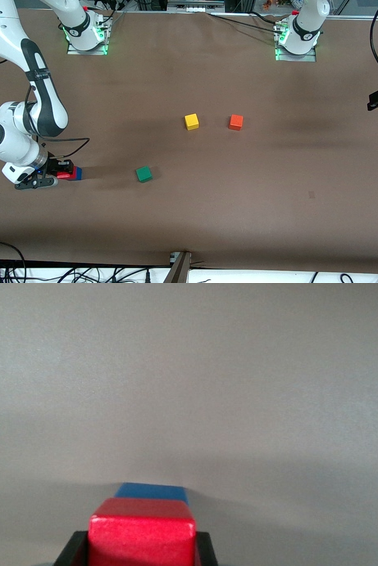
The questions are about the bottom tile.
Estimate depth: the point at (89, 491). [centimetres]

I'd estimate 23.6 centimetres.

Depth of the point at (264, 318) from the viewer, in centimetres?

Depth: 24.1 centimetres.

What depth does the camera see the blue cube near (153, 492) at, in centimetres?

It's 22.5 centimetres away.

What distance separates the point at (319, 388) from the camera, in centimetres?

Close to 24.4 centimetres.

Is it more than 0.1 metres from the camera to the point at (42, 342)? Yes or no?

Yes.

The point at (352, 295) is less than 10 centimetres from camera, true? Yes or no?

No.

